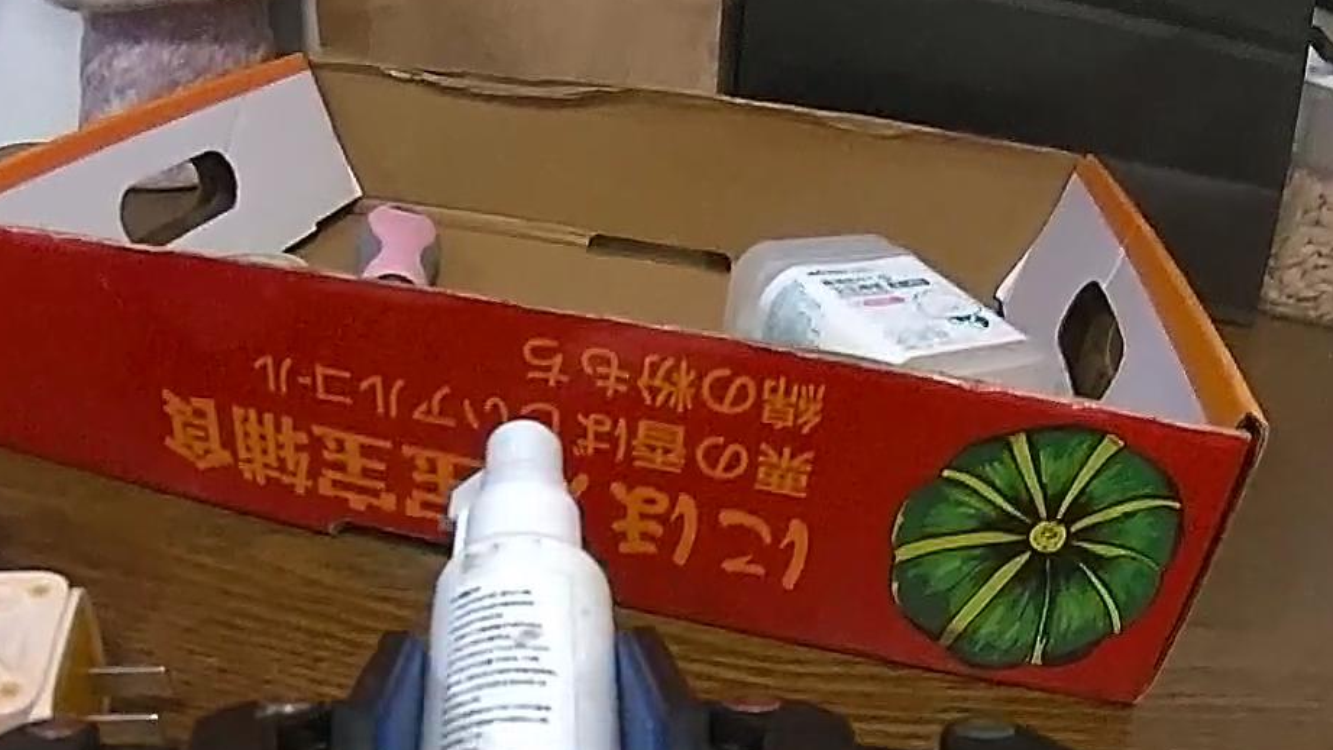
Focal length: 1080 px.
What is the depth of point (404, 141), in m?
0.438
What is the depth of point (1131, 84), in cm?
37.5
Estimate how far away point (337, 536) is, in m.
0.250
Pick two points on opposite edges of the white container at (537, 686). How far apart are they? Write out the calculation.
Actual size ≈ 2.3 cm
Endpoints: (427, 686), (614, 686)
Apparent size = 614 - 427 = 187 px
